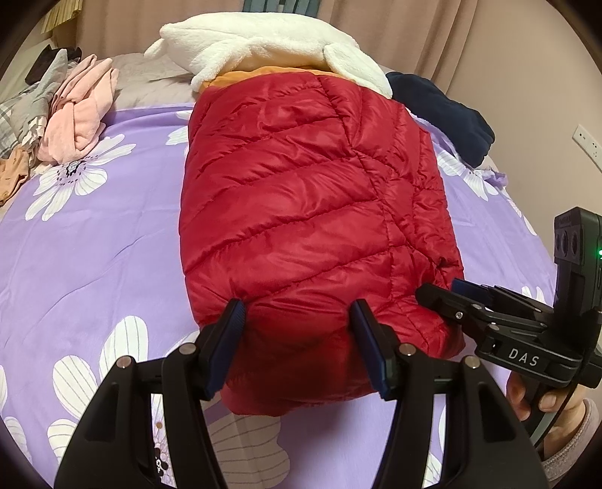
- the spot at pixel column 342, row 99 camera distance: 13.9 cm.
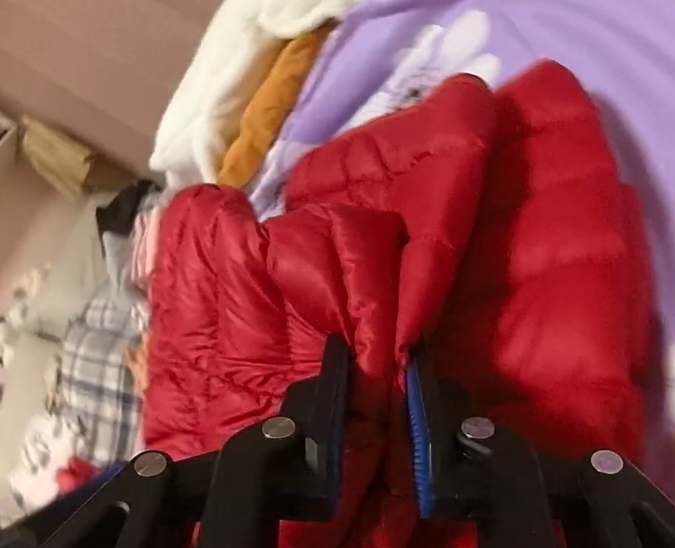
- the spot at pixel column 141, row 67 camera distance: 123.2 cm.
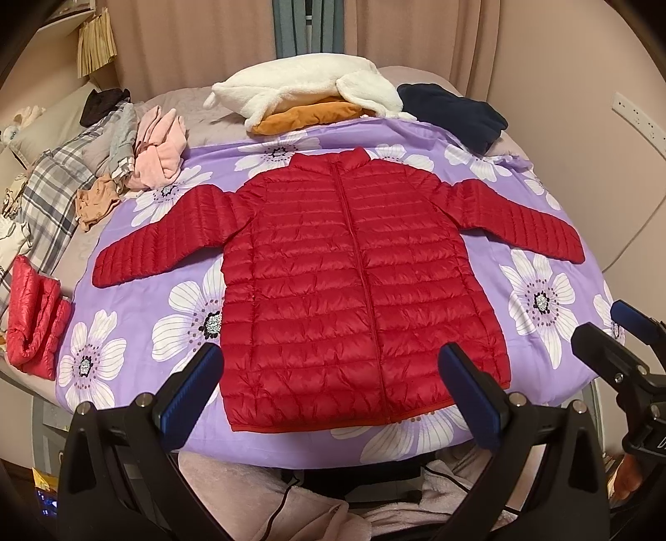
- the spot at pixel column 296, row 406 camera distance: 27.0 cm.
